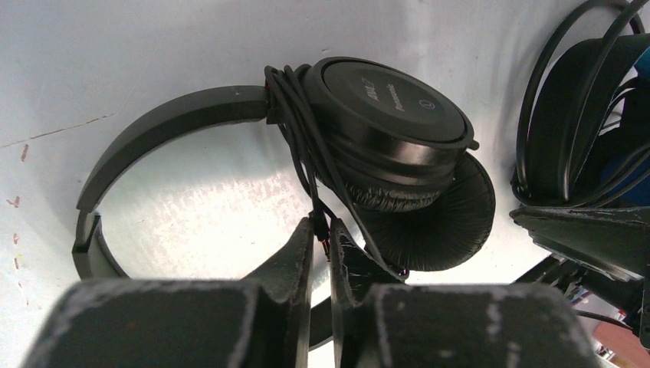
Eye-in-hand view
What's the sideways correction so the jaws line up with the small black headphones near x=393, y=130? Answer in cm.

right 2.4 centimetres

depth of the small black headphones near x=393, y=130
Answer in cm.

10.5 centimetres

